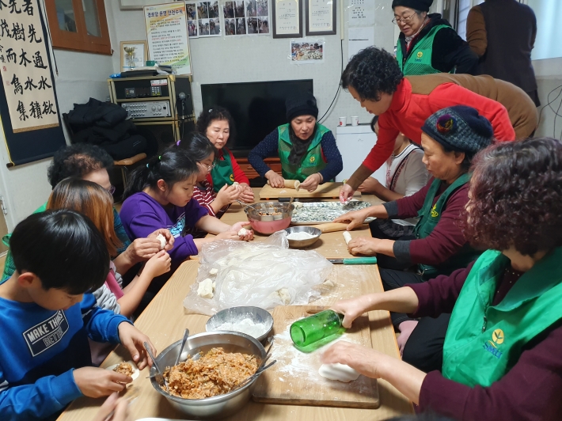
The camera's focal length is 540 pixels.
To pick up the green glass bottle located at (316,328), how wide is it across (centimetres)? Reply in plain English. Width-wise, the green glass bottle located at (316,328) comes in at 6.5 centimetres.
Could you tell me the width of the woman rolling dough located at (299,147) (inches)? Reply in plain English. The woman rolling dough located at (299,147) is roughly 19.4 inches across.
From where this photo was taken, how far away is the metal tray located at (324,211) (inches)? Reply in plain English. The metal tray located at (324,211) sits 96.9 inches from the camera.
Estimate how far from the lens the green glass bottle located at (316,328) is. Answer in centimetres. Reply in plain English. In camera coordinates, the green glass bottle located at (316,328) has a depth of 137.4 centimetres.
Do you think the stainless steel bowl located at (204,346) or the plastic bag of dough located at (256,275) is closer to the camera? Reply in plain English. Weighing the stainless steel bowl located at (204,346) against the plastic bag of dough located at (256,275) for camera distance, the nearer is the stainless steel bowl.
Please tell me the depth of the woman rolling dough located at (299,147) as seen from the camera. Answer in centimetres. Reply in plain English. Measured from the camera, the woman rolling dough located at (299,147) is 331.8 centimetres away.
